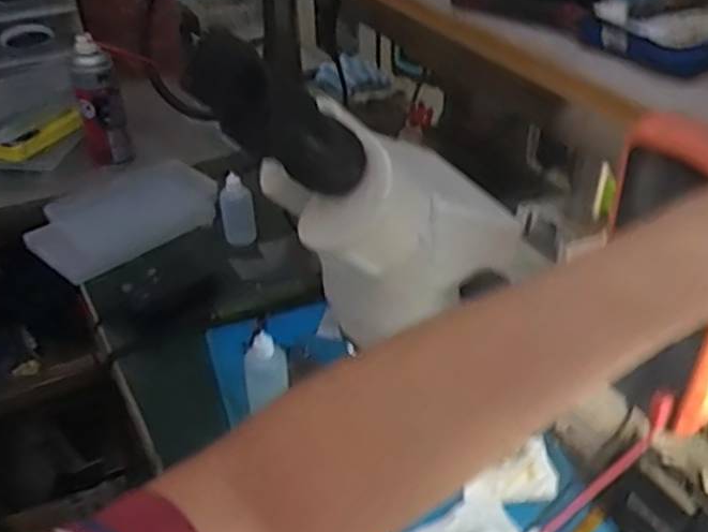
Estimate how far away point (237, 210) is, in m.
0.799
